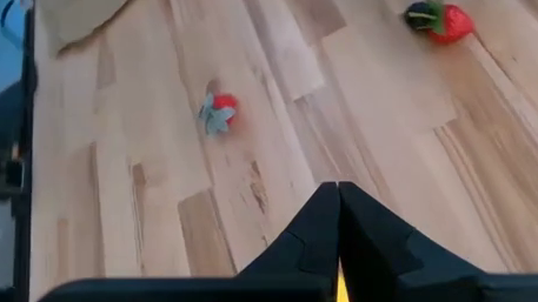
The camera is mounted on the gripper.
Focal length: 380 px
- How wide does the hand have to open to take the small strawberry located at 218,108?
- 31mm
